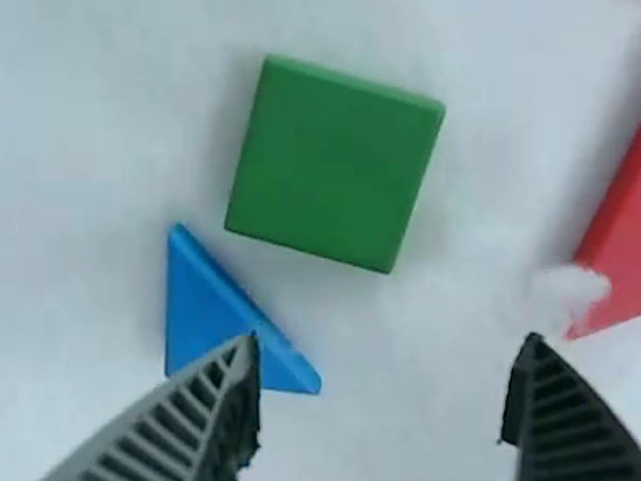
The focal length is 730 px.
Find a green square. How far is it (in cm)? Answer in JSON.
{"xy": [336, 152], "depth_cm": 14.0}
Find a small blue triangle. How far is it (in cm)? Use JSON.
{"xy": [210, 309], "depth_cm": 15.3}
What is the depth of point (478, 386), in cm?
16.4
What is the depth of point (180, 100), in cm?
14.8
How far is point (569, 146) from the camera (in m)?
0.146
